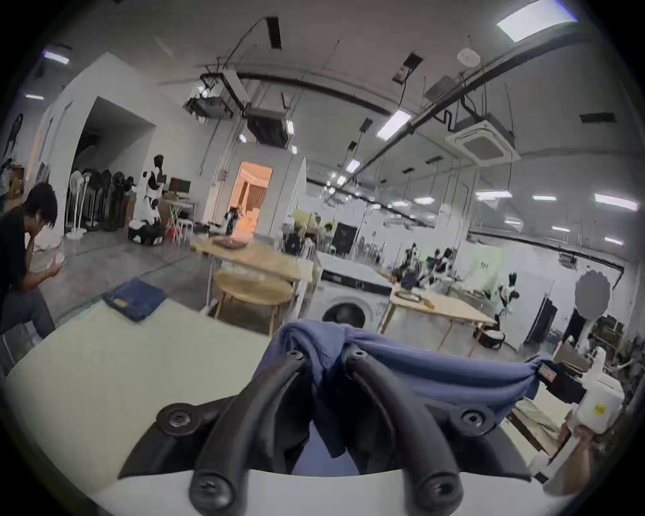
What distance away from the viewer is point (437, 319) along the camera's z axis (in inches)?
143.23

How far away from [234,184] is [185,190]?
175.7 cm

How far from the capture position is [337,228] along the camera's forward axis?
8138 millimetres

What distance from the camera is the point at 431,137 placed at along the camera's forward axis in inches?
201.80

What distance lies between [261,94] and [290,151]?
2.32 metres

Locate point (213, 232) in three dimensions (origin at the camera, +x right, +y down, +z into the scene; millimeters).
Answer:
(-1946, -470, 3049)

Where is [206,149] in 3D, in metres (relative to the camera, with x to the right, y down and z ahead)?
(-3.517, -3.286, 4.486)

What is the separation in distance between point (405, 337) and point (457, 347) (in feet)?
3.44

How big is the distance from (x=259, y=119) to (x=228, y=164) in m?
1.97

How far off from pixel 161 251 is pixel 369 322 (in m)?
3.35

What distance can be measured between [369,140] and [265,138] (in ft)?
14.34

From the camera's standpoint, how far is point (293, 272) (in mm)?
1413

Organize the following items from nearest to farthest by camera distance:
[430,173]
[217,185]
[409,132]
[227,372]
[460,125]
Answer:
[227,372] → [460,125] → [409,132] → [217,185] → [430,173]

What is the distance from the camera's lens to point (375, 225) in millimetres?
8409

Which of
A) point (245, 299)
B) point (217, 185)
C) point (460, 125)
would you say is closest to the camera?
point (245, 299)

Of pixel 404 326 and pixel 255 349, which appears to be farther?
pixel 404 326

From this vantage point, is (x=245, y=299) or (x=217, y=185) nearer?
(x=245, y=299)

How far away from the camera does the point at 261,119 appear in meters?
3.95

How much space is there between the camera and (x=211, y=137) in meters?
4.42

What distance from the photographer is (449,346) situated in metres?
2.45

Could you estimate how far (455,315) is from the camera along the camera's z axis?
59.76 inches

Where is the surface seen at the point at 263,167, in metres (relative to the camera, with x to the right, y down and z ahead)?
(-1.938, -2.955, 5.592)
